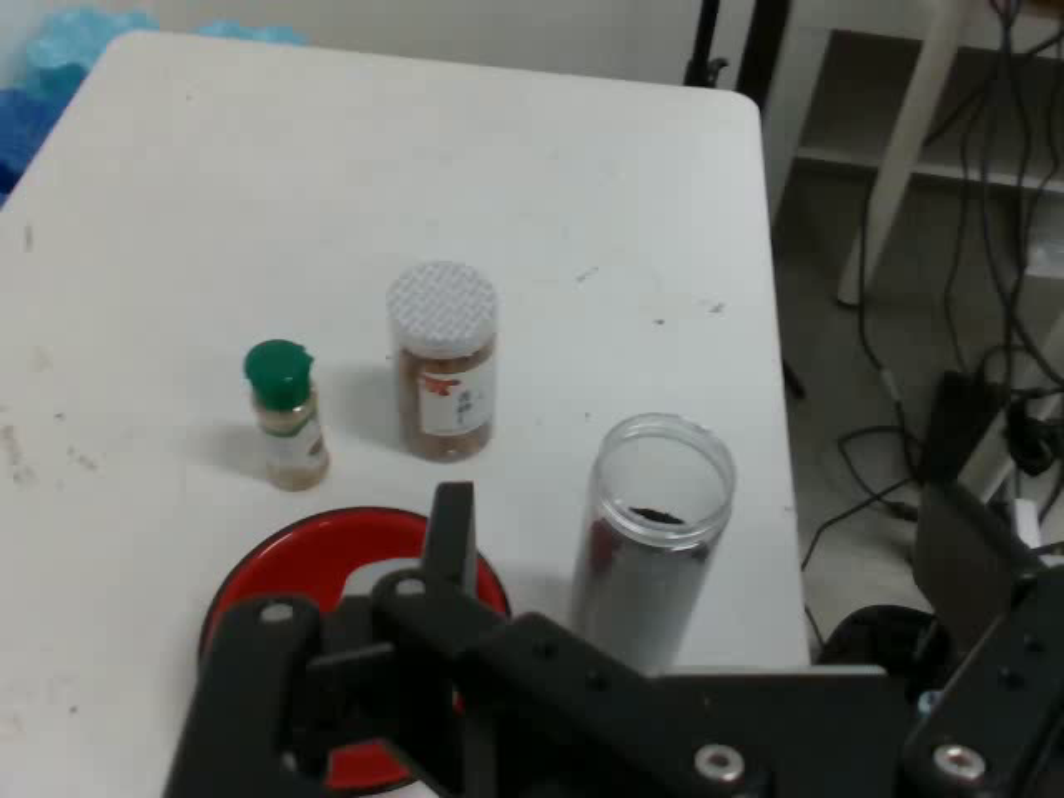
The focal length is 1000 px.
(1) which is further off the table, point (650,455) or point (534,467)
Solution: It's point (650,455).
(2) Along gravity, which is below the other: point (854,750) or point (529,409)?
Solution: Point (529,409) is lower.
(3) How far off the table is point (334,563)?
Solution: Its height is 39 mm.
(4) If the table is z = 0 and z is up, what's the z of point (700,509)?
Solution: Its height is 156 mm.
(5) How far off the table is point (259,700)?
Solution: It's 423 mm up.
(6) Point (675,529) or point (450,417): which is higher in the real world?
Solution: It's point (675,529).
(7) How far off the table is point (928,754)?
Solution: Its height is 437 mm.
